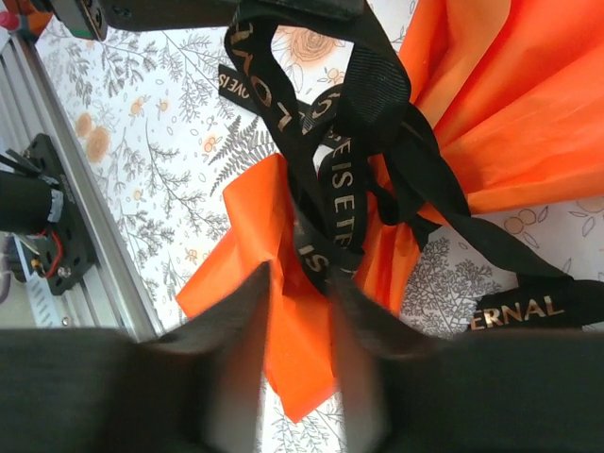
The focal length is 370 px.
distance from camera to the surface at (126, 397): 3.5 centimeters
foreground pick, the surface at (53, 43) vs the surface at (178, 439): The surface at (178, 439)
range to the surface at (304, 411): 18.4 centimeters
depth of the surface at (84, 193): 40.1 centimeters
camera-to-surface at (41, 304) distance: 40.9 centimeters
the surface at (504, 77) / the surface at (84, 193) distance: 40.5 centimeters
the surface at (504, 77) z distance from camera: 16.9 centimeters
